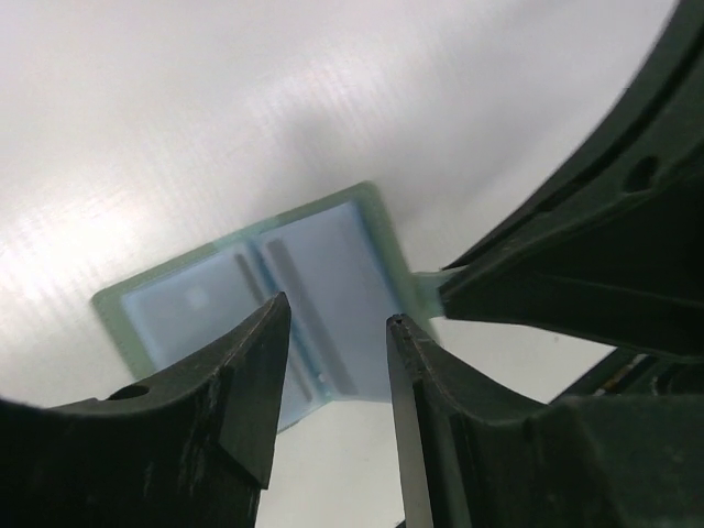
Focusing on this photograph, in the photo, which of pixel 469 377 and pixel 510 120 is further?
pixel 510 120

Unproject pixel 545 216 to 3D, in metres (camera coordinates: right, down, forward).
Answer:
(0.055, -0.015, 0.124)

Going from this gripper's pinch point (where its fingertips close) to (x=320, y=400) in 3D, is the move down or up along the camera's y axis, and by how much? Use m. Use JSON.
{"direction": "down", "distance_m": 0.052}

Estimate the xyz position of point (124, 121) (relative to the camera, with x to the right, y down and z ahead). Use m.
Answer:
(-0.104, -0.067, 0.192)

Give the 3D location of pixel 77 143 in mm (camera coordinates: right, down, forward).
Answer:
(-122, -55, 187)

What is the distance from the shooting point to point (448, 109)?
0.804 feet

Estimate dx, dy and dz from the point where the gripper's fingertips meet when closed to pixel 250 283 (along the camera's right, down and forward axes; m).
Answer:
(-0.044, -0.012, 0.059)

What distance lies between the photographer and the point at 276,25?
0.211m

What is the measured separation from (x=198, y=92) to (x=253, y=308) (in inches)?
4.15

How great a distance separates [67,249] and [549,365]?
0.283 meters

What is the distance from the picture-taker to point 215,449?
0.238 feet

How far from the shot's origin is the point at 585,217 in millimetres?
110

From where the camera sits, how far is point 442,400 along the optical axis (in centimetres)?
7.3

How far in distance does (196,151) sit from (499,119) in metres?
0.174

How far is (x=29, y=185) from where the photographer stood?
18.2cm

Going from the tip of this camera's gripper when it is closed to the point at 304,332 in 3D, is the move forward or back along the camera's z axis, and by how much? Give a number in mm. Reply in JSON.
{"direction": "forward", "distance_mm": 68}

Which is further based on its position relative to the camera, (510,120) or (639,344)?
(510,120)

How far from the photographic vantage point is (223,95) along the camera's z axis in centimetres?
20.6

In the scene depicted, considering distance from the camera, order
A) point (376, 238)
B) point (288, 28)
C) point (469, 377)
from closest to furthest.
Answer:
point (469, 377)
point (376, 238)
point (288, 28)

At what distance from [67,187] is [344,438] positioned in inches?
7.27

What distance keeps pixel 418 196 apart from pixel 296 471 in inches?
6.49

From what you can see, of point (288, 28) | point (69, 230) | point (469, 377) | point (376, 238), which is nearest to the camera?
point (469, 377)

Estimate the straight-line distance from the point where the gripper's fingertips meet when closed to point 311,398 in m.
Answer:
0.094

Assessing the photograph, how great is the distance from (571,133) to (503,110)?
0.178 ft

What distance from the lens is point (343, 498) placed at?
242 millimetres

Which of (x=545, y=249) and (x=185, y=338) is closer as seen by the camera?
(x=545, y=249)

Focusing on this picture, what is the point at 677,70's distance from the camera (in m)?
0.097
